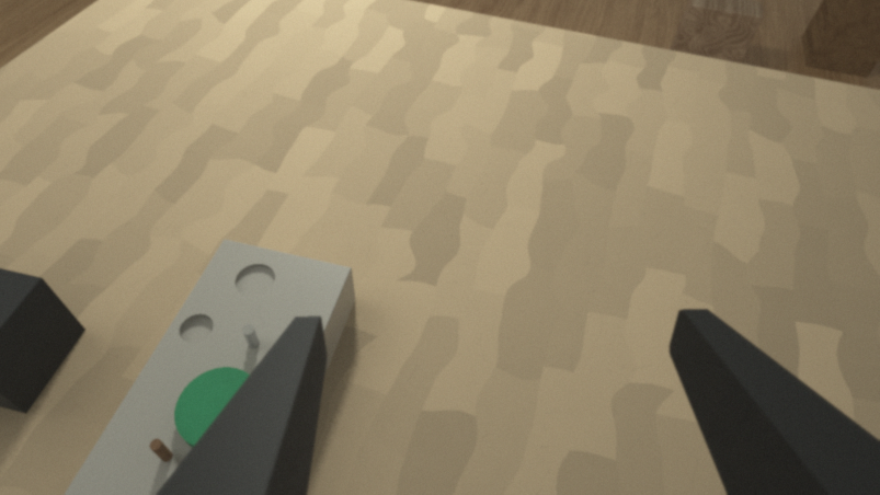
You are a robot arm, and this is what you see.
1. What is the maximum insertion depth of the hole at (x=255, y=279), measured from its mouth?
0.004 m
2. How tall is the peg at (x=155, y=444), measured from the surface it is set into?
0.018 m
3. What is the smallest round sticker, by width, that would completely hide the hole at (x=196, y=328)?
0.021 m
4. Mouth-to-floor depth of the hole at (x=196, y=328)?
0.005 m
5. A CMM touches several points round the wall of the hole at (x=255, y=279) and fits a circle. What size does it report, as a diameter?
0.026 m
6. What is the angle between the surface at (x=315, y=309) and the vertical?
90°
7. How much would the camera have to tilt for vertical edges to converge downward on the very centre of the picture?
39°
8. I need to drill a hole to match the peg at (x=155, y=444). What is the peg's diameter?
0.006 m
